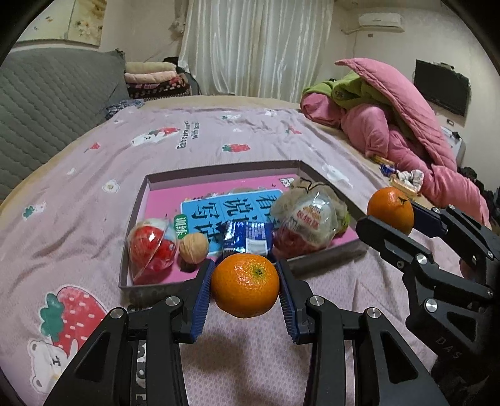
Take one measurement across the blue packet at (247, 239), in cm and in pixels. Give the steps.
Real span ≈ 5.1 cm
Edge pixels: (223, 238), (272, 240)
Apparent span = √((272 − 223)² + (240 − 238)²) = 49 px
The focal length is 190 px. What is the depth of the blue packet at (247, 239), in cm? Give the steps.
Depth = focal length × real span / apparent span = 190 × 5.1 / 49 = 19.8 cm
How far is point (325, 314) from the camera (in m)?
0.07
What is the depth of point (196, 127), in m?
0.58
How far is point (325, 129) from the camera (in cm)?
78.2
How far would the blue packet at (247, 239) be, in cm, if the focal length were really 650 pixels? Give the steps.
Depth = focal length × real span / apparent span = 650 × 5.1 / 49 = 67.7 cm
